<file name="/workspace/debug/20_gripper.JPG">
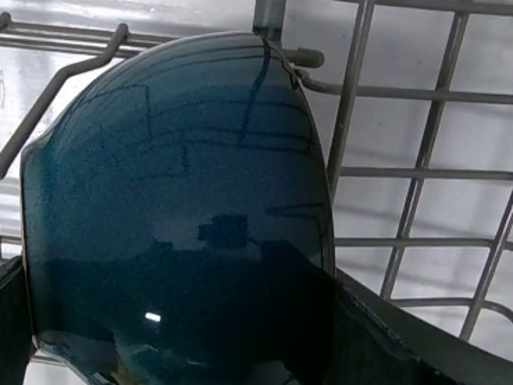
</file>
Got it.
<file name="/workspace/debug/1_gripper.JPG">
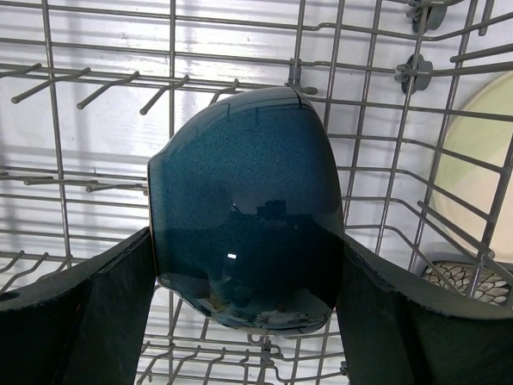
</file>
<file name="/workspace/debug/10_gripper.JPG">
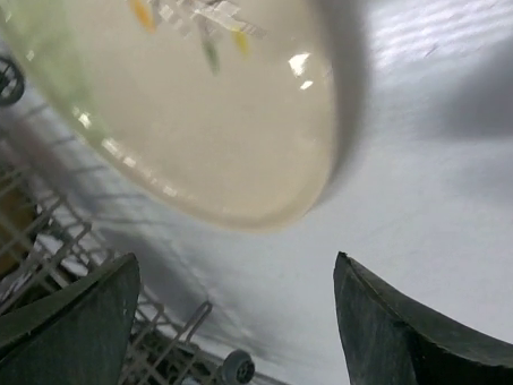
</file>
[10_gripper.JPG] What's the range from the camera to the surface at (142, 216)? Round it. ~36 cm.
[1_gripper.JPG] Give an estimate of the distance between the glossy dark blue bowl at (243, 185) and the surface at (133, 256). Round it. ~4 cm.
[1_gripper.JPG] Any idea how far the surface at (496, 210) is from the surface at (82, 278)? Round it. ~22 cm.
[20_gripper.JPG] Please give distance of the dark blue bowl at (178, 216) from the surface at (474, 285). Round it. ~20 cm.
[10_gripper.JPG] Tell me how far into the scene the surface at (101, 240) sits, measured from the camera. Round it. ~46 cm.
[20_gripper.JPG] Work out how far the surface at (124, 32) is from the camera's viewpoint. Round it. ~21 cm.
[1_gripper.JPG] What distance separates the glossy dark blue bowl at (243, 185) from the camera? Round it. ~12 cm.
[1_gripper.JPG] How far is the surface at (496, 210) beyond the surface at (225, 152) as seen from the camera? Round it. ~8 cm.
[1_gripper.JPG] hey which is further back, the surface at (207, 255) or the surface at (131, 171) The surface at (131, 171).
